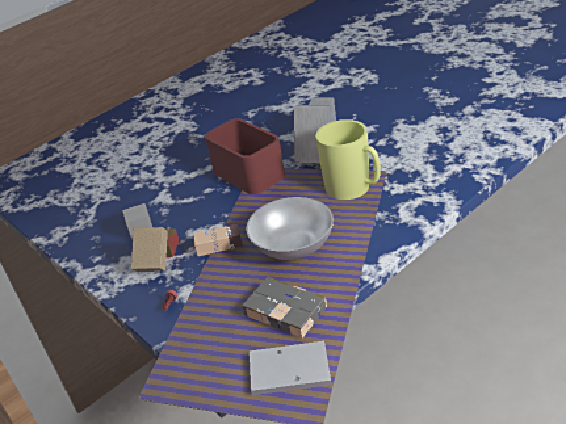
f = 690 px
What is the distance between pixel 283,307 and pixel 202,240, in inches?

~8.7 inches.

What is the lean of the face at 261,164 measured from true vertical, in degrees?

~0°.

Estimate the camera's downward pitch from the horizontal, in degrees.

~36°.

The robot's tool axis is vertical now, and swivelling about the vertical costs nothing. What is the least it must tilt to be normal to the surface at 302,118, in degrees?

~67°.

